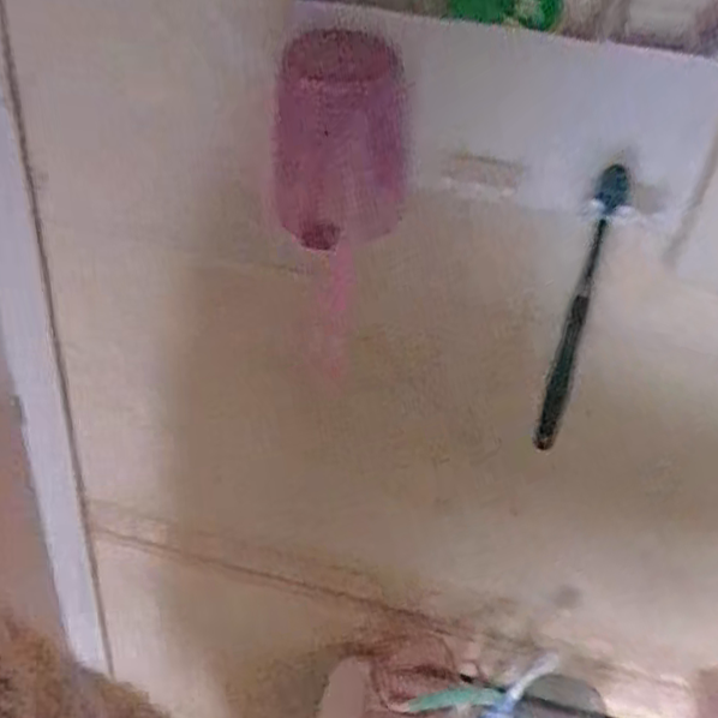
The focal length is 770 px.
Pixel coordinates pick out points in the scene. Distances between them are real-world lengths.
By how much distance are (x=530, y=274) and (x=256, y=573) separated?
441 millimetres

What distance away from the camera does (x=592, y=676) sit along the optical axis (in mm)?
727

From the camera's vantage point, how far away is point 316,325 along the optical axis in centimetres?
60.2

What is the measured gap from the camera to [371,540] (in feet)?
2.443

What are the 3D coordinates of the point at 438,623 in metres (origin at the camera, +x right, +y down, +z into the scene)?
(0.078, 0.260, 0.754)

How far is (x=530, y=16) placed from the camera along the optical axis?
1.269 ft

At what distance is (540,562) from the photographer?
69.7 centimetres

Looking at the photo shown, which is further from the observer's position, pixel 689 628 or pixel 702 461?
pixel 689 628

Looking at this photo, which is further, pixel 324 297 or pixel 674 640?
pixel 674 640

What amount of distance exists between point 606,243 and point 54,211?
1.377ft

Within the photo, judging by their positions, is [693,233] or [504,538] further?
[504,538]

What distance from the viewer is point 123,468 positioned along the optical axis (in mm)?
781

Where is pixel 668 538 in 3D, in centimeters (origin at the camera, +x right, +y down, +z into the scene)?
(25.3, 14.7, 62.9)

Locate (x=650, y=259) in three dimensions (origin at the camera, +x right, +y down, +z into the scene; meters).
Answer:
(0.176, -0.060, 0.464)

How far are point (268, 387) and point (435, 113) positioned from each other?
12.88 inches

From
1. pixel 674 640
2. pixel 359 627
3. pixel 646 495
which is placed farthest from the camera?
pixel 359 627

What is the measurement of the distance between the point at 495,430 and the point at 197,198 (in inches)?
12.66

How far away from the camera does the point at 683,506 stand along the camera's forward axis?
0.608 metres

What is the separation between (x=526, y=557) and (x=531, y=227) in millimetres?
347

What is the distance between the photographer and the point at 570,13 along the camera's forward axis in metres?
0.387

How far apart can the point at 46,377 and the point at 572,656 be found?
539 mm

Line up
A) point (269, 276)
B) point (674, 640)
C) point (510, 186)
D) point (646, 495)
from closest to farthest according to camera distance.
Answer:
point (510, 186), point (269, 276), point (646, 495), point (674, 640)

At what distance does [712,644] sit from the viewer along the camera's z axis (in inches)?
26.71
